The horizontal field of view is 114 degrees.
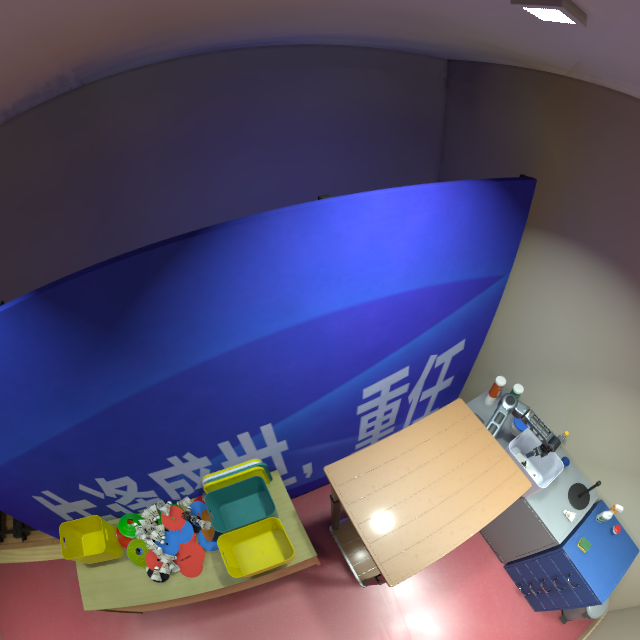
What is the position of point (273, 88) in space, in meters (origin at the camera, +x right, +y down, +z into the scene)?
(-0.241, -1.198, 1.356)

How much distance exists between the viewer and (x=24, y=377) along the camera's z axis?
30.54 inches

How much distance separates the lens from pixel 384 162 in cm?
190.8

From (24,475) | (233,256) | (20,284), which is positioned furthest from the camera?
(20,284)

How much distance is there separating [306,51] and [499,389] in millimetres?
2346

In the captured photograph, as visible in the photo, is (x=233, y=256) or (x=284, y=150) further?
(x=284, y=150)

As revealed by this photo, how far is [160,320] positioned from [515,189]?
160.6cm

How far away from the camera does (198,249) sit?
84.9 centimetres

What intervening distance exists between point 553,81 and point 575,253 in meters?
0.944

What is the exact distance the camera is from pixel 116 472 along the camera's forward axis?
127.5cm

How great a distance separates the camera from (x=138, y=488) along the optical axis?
56.44 inches

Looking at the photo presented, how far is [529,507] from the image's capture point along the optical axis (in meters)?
1.457

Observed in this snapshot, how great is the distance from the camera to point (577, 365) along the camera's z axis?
1498 mm

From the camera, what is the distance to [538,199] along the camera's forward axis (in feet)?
4.767

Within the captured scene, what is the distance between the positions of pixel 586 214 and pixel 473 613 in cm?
280.4

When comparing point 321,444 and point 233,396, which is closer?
point 233,396

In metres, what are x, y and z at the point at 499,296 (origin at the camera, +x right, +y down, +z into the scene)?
(1.119, -0.147, 1.791)

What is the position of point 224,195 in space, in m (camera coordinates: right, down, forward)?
(-0.525, -0.685, 1.629)

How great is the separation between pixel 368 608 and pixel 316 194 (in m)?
2.923

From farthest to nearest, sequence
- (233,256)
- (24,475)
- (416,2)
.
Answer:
(24,475) > (233,256) > (416,2)

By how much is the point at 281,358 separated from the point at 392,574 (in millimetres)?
955

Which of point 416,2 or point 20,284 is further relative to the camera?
point 20,284

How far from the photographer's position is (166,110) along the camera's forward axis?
3.958ft
